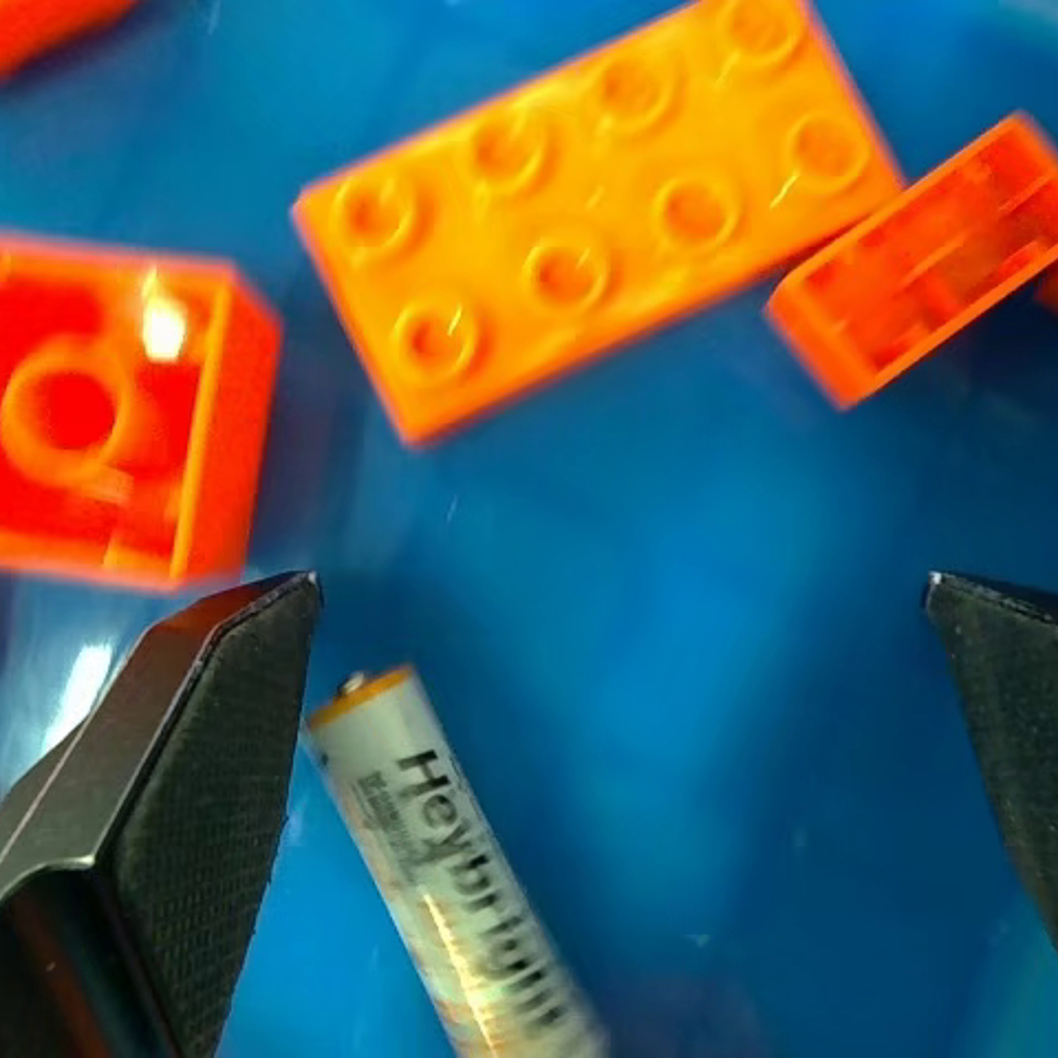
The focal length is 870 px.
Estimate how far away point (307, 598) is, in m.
0.090
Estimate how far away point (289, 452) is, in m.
0.107
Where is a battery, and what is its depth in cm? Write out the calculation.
Location: (501, 990)
Endpoints: (390, 912), (501, 853)
Size in pixels = sqrt((501 - 390)**2 + (912 - 853)**2) = 126 px
Actual size ~ 1.4 cm
Depth = focal length * actual size / size in pixels = 870 * 1.4 / 126 = 9.7 cm
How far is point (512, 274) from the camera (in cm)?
9.6
